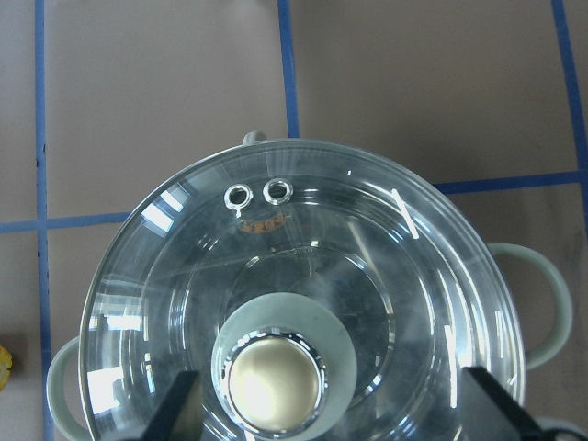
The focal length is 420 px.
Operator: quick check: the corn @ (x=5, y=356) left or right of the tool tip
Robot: left
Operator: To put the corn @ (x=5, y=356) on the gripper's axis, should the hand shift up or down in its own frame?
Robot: down
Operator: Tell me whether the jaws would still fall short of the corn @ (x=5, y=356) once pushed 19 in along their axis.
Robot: no
